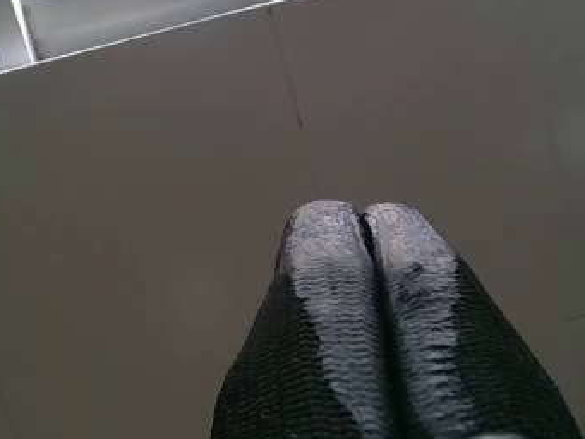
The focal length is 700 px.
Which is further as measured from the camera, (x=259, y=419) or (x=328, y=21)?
(x=328, y=21)

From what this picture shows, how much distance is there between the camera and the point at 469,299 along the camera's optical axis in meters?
0.070

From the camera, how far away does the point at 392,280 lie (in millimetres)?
74

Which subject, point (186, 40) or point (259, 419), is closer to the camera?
point (259, 419)

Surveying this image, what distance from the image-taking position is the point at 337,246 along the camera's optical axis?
7.9 cm

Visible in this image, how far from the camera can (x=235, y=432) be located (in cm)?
6.5

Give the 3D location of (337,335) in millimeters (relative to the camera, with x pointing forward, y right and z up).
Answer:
(67, 4, -11)

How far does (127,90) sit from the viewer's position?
344 millimetres

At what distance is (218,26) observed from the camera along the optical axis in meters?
0.346

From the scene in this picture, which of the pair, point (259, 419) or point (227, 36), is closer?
point (259, 419)

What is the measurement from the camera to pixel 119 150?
0.349 meters

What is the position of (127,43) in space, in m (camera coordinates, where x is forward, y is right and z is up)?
(0.339, -0.081, 0.087)

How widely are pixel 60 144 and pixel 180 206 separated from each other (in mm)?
66

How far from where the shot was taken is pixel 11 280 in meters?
0.353

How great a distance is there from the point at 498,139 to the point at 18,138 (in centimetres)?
25.6

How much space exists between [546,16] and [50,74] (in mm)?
269

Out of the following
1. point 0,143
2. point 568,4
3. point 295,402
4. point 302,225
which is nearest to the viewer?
point 295,402

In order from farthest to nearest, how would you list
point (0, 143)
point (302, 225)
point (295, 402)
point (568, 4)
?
point (568, 4) > point (0, 143) > point (302, 225) > point (295, 402)

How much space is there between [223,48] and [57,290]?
0.486ft

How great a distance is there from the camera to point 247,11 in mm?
347

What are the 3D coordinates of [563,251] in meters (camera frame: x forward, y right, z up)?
(0.418, 0.164, -0.019)

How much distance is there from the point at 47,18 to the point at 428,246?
0.382m

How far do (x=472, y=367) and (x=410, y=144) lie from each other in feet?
1.069
